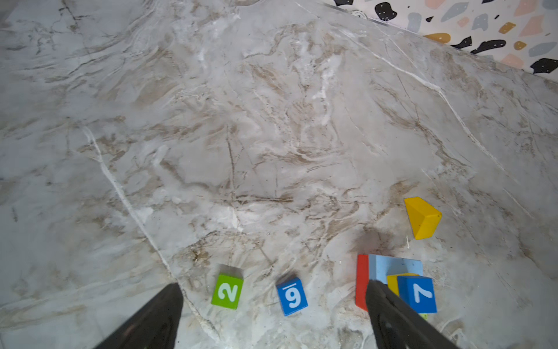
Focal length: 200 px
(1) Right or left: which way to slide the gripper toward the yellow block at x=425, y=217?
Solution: right
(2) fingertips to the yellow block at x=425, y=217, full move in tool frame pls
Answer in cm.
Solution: right by 21 centimetres, then down by 7 centimetres, then forward by 16 centimetres
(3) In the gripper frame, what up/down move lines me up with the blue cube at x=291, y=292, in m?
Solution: down by 0.13 metres
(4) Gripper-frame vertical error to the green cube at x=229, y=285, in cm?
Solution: down by 11 centimetres
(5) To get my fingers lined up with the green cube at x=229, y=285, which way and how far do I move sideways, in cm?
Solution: left by 5 centimetres
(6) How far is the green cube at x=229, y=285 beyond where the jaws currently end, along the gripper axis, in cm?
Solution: about 9 centimetres
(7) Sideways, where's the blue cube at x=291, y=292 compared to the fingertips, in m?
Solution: right by 0.02 metres
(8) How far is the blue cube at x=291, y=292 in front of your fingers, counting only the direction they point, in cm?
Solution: about 9 centimetres
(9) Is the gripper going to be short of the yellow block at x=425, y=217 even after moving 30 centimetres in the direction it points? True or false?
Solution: false
